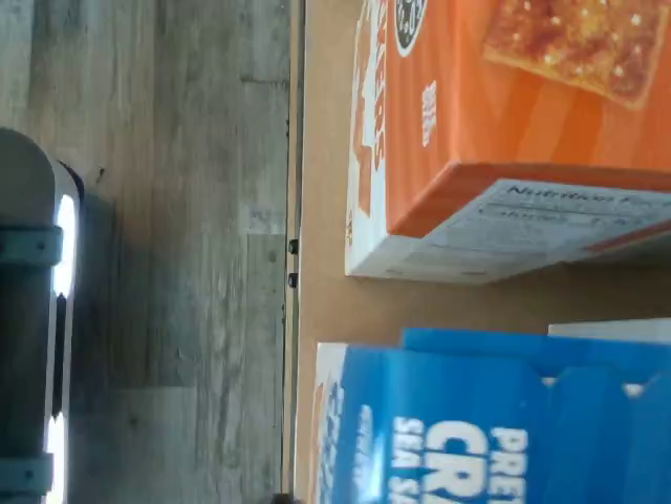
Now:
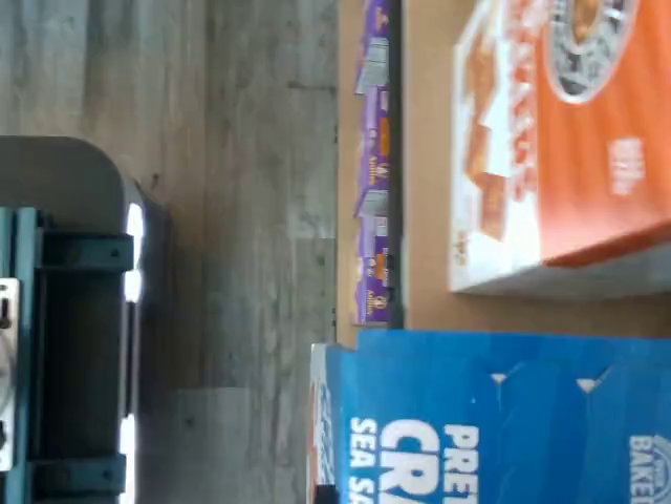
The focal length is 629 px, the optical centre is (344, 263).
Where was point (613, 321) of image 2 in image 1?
[512, 306]
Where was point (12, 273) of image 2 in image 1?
out of view
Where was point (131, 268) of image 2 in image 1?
[59, 261]
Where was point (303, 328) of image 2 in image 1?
[253, 325]
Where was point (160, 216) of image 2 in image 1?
[104, 211]
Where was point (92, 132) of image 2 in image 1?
[37, 125]
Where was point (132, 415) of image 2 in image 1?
[62, 413]
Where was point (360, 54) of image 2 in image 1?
hidden
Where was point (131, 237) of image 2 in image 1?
[60, 230]
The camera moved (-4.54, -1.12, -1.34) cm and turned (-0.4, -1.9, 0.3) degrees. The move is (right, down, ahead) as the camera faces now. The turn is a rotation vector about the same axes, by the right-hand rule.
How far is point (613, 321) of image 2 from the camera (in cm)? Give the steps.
Same point in image 1: (512, 306)
Lens distortion: small
Corrected for the turn = (512, 306) rotated by (0.4, 1.9, -0.3) degrees = (535, 301)
Parallax in x = 535 − 613 = -78 px
Pixels from centre = 535 − 344 = 191 px
Depth = (focal length × move right − pixels from centre × move ahead) / parallax = (629 × (-4.54) − 191 × (-1.34)) / (-78) = (-2855.66 − (-255.94)) / (-78) = -2599.72 / (-78) = 33.3 cm
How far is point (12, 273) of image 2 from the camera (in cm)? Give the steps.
Same point in image 1: out of view, so can't triangulate
Depth ≈ 65.4 cm
